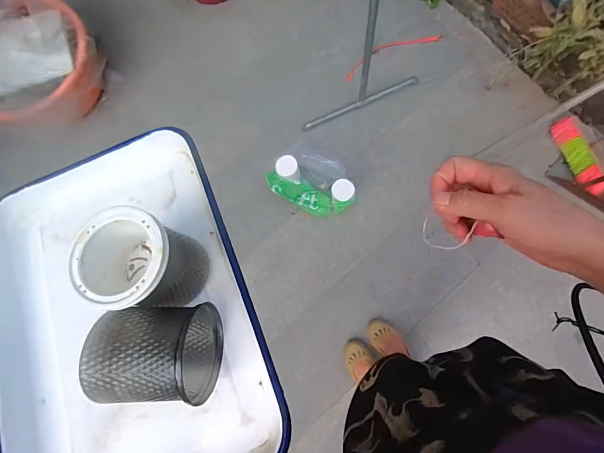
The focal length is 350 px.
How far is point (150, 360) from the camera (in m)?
0.336
